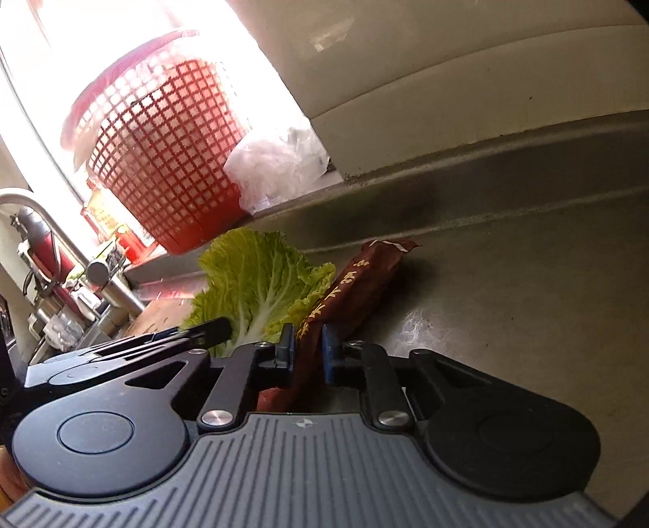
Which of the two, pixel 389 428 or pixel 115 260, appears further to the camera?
pixel 115 260

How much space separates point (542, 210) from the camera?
0.160 meters

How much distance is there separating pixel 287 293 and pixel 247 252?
5.0 centimetres

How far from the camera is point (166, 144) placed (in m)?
0.256

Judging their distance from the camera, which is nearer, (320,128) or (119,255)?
(320,128)

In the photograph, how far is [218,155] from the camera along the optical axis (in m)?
0.285

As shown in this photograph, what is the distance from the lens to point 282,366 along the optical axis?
0.096 metres

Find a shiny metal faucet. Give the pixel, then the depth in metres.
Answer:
[98,272], 0.383 metres

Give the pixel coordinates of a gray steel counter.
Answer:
(507, 305)

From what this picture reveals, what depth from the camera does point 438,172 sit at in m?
0.184

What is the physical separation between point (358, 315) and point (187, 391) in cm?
9.7

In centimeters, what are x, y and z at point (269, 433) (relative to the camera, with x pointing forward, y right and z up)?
(5.4, -0.9, -3.4)

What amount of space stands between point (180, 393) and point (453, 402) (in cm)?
6.8

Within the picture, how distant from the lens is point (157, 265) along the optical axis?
0.413 m

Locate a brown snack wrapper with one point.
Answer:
(357, 284)

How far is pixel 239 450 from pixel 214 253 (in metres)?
0.199

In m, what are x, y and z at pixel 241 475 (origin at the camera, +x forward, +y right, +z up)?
(0.042, -0.013, -0.037)

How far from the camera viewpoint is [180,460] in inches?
1.72

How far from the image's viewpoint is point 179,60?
219mm

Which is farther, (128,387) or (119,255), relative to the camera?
(119,255)
